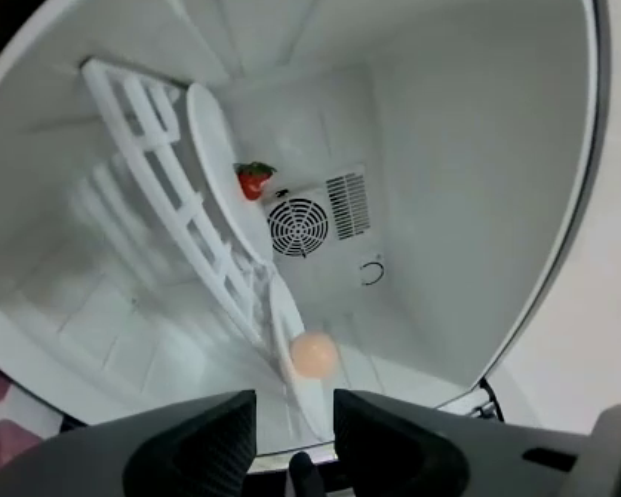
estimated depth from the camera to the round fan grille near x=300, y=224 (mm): 280
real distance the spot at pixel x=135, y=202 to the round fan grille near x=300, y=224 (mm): 207
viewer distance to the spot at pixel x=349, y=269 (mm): 345
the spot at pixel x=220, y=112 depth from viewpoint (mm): 189
